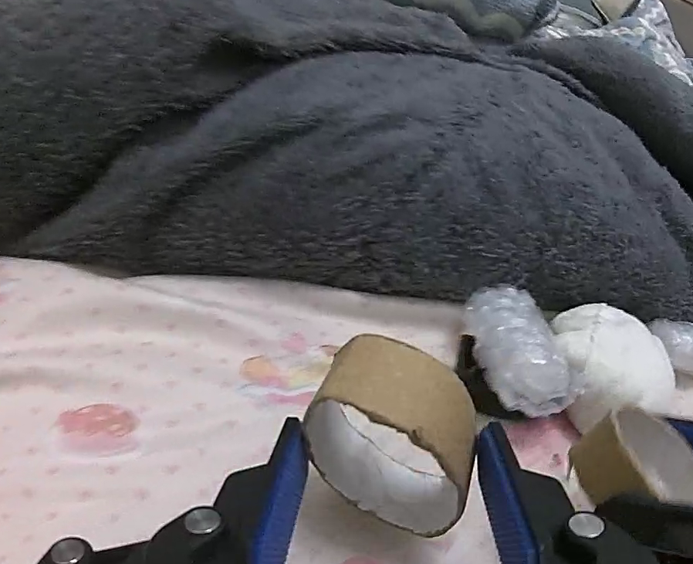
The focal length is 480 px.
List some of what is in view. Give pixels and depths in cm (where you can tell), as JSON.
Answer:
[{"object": "brown cardboard ring", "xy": [403, 393]}, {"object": "pink bed sheet", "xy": [101, 419], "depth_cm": 14.4}, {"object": "thick dark grey blanket", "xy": [317, 124], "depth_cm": 19.5}]

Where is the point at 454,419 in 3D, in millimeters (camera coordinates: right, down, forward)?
(25, 32, 105)

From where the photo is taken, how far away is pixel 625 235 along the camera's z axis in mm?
214

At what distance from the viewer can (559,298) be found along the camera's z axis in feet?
0.73

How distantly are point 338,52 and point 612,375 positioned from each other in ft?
0.68

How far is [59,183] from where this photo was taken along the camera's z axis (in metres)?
0.17

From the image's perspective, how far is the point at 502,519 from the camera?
8.6cm

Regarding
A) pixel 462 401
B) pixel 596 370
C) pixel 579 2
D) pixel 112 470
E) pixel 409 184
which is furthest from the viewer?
pixel 579 2

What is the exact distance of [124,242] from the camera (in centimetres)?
18.1

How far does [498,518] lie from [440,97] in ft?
0.65

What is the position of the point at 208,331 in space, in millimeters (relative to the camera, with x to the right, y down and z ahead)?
(-54, 18, 180)

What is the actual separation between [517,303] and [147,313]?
0.505 feet

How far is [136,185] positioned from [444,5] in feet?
1.32

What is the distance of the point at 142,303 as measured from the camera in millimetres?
178

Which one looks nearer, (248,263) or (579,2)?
(248,263)

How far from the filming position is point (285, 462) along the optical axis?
0.10 metres

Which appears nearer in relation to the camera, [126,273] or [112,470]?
[112,470]

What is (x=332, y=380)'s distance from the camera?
0.11 m
